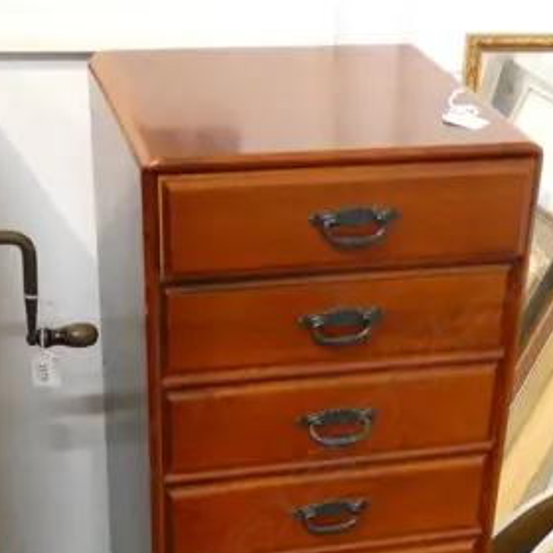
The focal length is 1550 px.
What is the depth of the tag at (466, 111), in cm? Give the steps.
Edge pixels: (442, 121), (490, 121)
Actual span ≈ 5.3 cm
Span in the image = 490 - 442 = 48 px
Distance from the camera = focal length · actual span / span in the image = 1550 · 5.3 / 48 = 171.1 cm
